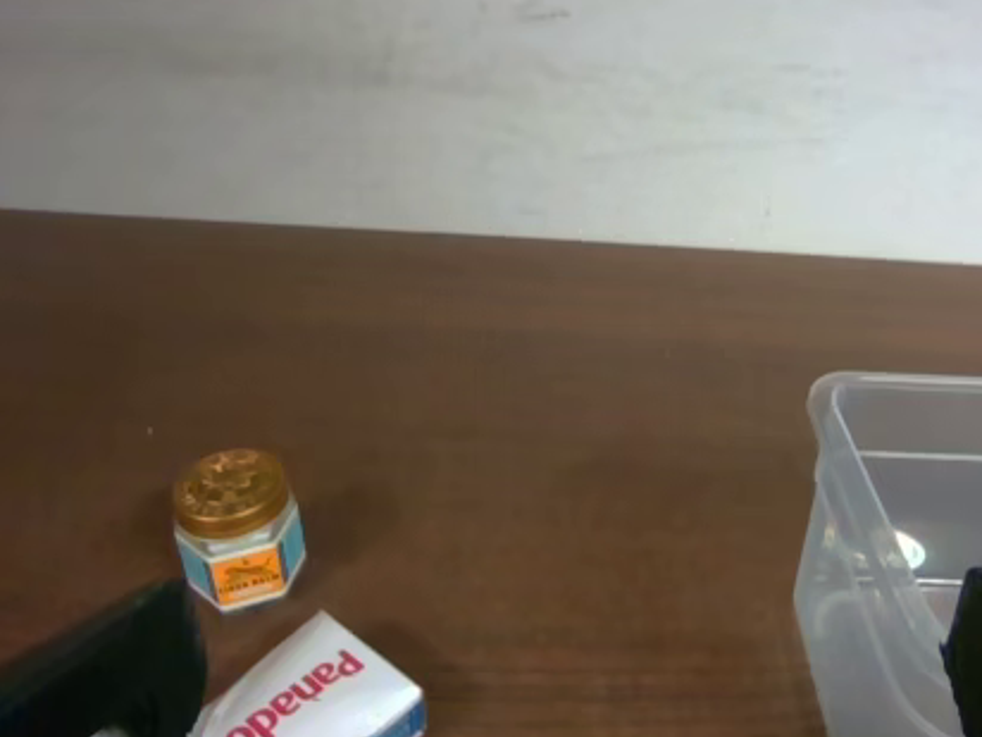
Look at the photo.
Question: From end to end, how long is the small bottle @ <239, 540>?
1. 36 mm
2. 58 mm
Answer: 2.

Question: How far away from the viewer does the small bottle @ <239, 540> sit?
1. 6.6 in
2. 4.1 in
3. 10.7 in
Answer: 3.

